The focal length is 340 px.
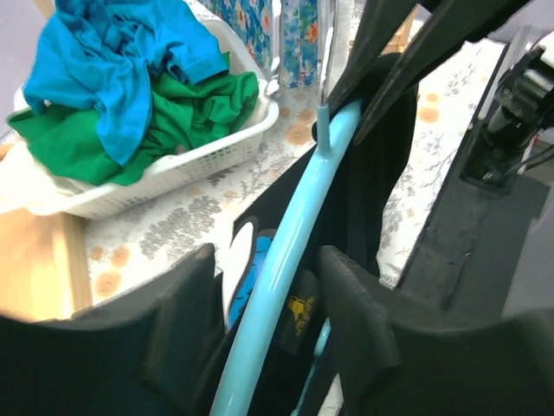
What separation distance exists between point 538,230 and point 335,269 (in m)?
0.492

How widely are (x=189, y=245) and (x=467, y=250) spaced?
1.260 ft

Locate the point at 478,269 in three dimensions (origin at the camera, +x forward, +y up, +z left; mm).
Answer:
(441, -76, -273)

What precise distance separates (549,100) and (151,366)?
519mm

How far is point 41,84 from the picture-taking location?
398 millimetres

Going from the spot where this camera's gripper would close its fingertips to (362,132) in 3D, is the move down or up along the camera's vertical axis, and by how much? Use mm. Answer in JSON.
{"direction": "up", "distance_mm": 53}

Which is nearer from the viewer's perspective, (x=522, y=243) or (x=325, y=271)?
(x=325, y=271)

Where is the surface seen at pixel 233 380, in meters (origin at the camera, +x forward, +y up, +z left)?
(0.101, -0.051, 0.011)

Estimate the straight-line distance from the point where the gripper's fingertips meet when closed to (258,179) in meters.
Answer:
0.387

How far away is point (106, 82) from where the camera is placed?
15.88 inches

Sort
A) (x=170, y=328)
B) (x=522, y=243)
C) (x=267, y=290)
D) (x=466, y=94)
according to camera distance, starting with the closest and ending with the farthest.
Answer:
(x=170, y=328), (x=267, y=290), (x=522, y=243), (x=466, y=94)

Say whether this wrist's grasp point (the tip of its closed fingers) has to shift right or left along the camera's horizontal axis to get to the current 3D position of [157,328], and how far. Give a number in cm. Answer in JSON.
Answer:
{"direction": "left", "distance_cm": 2.2}

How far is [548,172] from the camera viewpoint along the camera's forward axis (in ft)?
1.639

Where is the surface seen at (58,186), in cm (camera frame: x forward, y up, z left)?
(42.9, 3.1, 27.0)

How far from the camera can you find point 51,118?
1.417ft

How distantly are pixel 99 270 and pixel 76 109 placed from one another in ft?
0.720

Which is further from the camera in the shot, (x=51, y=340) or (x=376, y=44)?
(x=376, y=44)

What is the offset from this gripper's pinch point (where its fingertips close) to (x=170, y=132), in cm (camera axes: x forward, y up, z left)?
(27.0, 11.6, 12.1)

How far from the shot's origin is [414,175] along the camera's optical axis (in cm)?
51.4

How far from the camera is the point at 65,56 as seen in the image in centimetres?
39.9

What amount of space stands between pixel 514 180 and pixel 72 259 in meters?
0.636

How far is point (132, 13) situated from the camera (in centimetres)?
45.6

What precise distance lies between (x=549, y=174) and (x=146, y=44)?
1.965 ft

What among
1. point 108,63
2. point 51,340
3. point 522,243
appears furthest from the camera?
point 522,243

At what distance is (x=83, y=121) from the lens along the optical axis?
0.396 metres

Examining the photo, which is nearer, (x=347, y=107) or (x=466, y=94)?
(x=347, y=107)

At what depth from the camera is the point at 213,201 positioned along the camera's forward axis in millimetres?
519
